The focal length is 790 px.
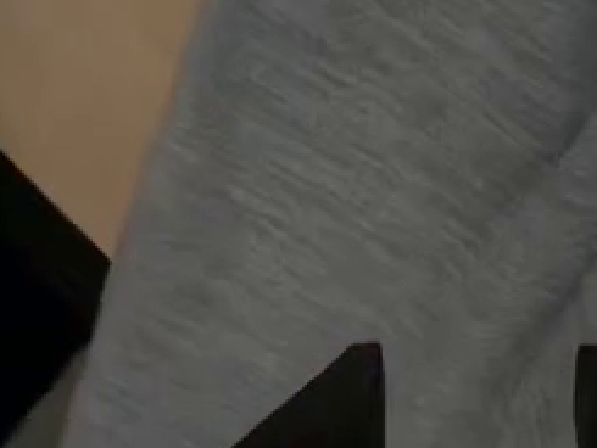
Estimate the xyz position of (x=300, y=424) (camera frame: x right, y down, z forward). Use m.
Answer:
(0.000, 0.020, 0.079)

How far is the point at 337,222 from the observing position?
176mm

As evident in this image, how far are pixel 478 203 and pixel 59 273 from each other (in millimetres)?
113

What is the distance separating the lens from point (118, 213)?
203mm

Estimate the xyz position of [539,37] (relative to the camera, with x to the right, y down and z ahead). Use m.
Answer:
(0.046, -0.036, 0.148)

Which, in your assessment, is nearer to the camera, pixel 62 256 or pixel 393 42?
pixel 393 42

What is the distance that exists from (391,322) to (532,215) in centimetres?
4.1

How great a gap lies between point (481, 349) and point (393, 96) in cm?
5.7

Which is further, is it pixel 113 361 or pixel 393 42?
pixel 113 361

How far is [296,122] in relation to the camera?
0.573 feet

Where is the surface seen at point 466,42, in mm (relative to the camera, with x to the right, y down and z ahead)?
(33, -36, 154)

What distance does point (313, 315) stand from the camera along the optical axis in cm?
18.5

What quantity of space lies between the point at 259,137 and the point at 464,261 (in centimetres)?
5.3

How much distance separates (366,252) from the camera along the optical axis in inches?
6.90

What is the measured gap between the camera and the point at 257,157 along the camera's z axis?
0.181m

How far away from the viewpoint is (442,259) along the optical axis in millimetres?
168

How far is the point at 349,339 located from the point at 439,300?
0.025m

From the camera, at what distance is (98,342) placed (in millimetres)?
213

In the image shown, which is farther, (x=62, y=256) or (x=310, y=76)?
(x=62, y=256)

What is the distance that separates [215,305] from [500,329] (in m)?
0.070

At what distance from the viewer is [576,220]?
0.500 ft
